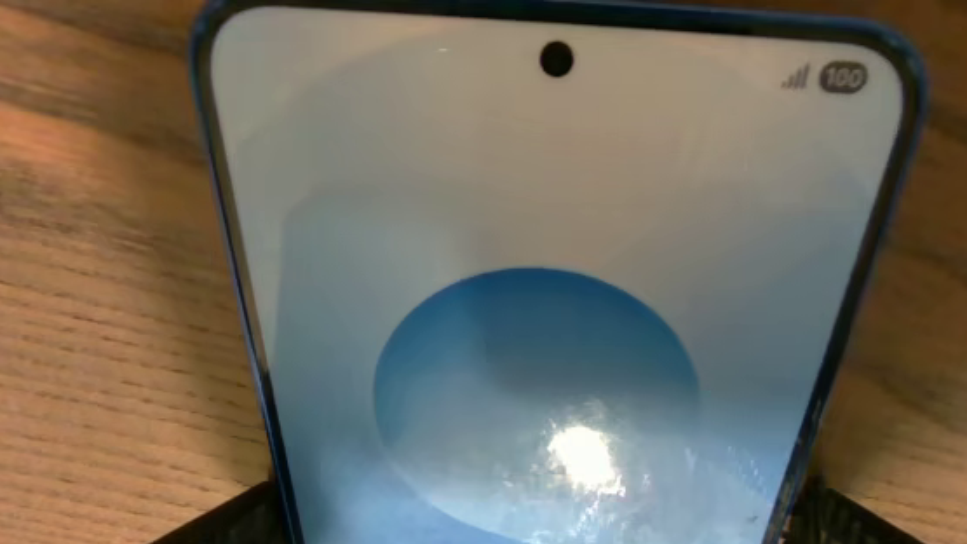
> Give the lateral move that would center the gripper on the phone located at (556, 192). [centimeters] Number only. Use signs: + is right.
+0.2
